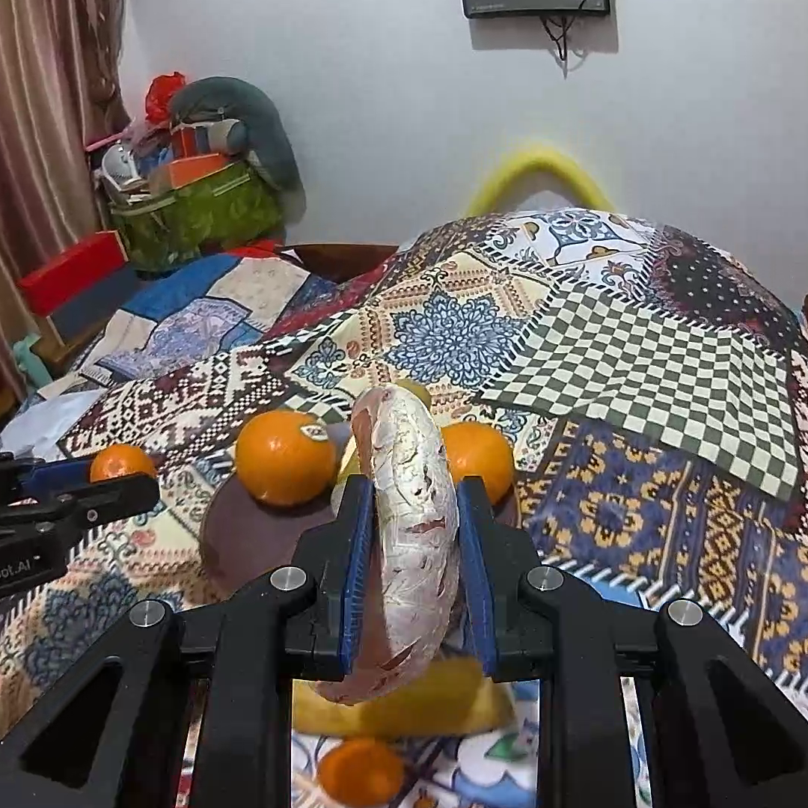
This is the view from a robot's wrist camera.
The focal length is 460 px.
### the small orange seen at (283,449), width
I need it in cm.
~6.5 centimeters

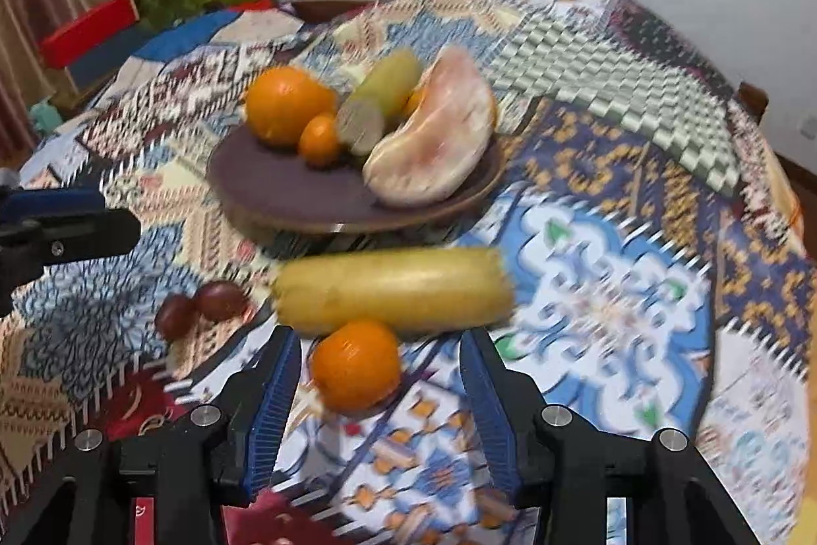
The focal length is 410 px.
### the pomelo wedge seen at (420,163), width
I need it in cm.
~4.4 centimeters

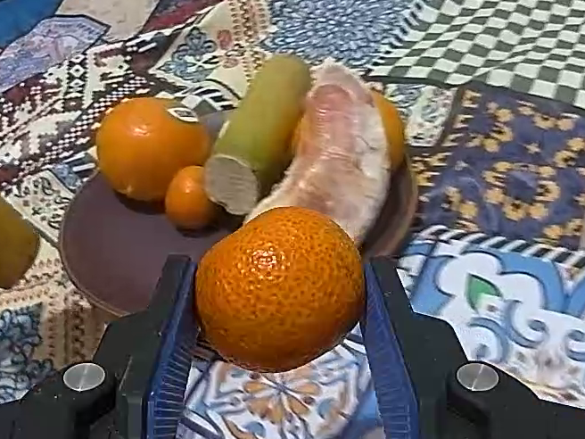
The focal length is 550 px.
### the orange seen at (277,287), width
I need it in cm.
~3.6 centimeters

